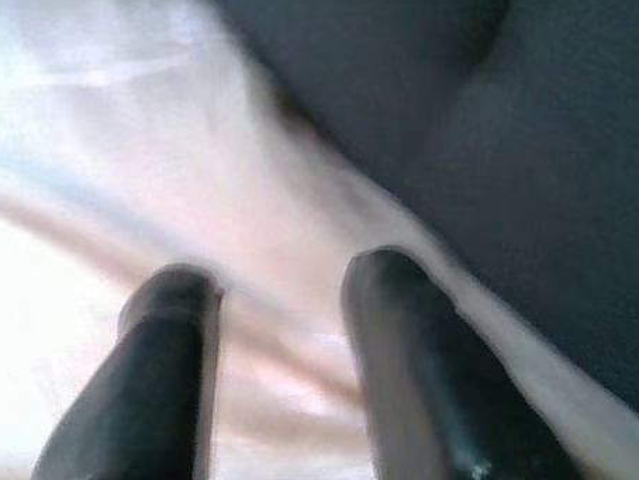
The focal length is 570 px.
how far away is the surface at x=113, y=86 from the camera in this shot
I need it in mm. 255 millimetres
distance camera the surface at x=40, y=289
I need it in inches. 7.2 inches
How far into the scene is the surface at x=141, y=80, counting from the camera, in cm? 26.0 centimetres
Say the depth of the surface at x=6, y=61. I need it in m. 0.255 metres
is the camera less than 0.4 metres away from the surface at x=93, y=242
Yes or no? Yes
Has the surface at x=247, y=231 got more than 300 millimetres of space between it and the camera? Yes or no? No
